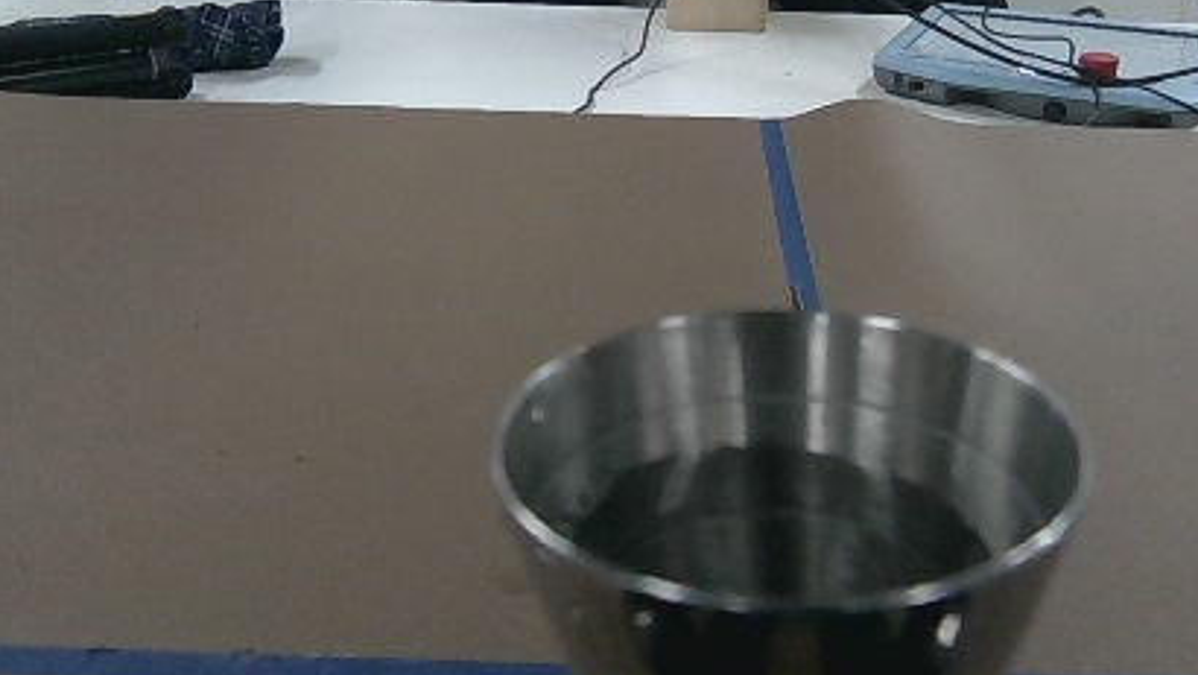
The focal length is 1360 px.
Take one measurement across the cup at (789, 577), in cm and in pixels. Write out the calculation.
Physical size ≈ 4.0 cm
Endpoints: (533, 577), (1050, 577)
Apparent size = 1050 - 533 = 517 px
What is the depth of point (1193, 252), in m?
0.520
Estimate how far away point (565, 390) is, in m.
0.123
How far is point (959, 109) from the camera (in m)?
1.043
